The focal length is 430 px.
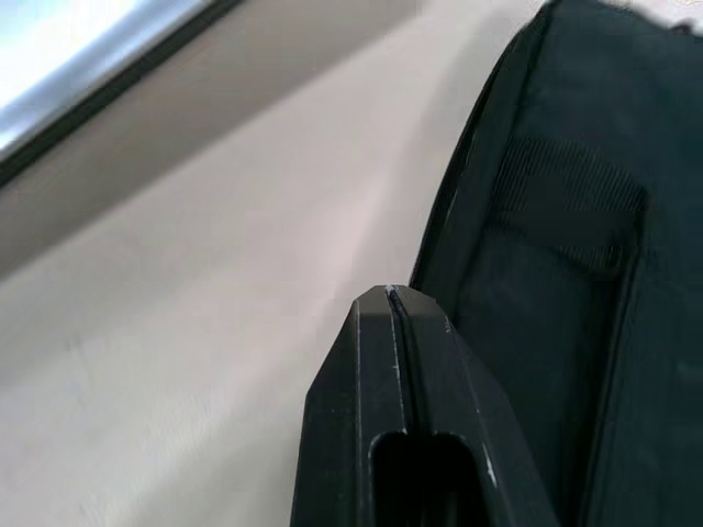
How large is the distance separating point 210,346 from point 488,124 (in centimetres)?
10.7

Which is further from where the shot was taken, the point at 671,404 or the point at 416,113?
the point at 416,113

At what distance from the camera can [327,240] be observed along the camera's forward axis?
0.128 metres

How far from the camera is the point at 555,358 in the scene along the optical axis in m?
0.112

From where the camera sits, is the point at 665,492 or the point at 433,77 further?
the point at 433,77

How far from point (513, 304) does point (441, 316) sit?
49 millimetres

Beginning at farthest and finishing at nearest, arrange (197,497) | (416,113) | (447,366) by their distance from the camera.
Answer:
(416,113) → (197,497) → (447,366)

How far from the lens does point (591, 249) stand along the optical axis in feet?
0.412

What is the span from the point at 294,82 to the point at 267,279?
0.249 ft

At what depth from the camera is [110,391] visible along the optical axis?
106mm

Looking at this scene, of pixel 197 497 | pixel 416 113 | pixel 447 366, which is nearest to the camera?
pixel 447 366

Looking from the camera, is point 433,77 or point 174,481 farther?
point 433,77

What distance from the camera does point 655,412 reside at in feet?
0.350

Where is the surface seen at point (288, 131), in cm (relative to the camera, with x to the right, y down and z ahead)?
(-2.1, -4.3, 14.4)

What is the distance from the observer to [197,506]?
96 mm

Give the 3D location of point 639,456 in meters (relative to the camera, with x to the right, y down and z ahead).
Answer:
(0.069, 0.047, 0.102)

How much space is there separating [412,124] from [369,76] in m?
0.026

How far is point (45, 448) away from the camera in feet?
0.327

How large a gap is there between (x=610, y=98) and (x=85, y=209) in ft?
0.567

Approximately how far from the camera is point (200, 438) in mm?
103

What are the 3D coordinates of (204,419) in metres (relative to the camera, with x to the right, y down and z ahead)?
(-0.036, 0.038, 0.104)

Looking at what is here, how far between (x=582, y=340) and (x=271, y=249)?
8.9cm

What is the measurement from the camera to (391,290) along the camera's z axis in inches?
3.92
